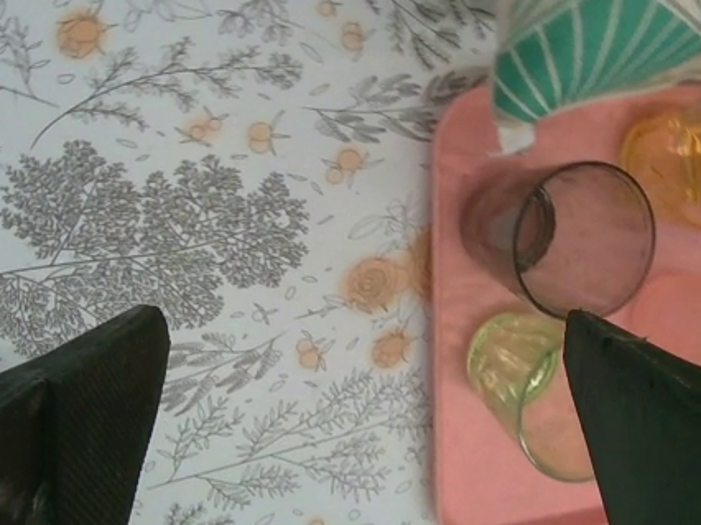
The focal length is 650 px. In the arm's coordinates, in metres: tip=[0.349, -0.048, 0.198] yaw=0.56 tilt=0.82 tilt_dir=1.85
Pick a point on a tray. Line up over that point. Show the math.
Tray: at (496, 511)
Spot straight below the gripper: (264, 244)
Offset right in the image ≈ 0.136 m
Offset up in the image ≈ -0.167 m
Image right, in the arm's axes = (cos(yaw), sin(yaw)) = (cos(0.56), sin(0.56)) = (0.847, 0.531)
Image up, in the arm's axes = (-sin(yaw), cos(yaw)) = (-0.531, 0.847)
Move = offset right · image right + offset up · image up = 0.136 · (0.847, 0.531) + (-0.167) · (-0.531, 0.847) = (0.204, -0.069) m
New position = tip + move = (0.349, -0.048) + (0.204, -0.069) = (0.553, -0.117) m
Length of the move = √(0.204² + (-0.069)²) = 0.215 m
Lined up before the move (within 0.02 m)? 0.215 ≥ 0.02, so no
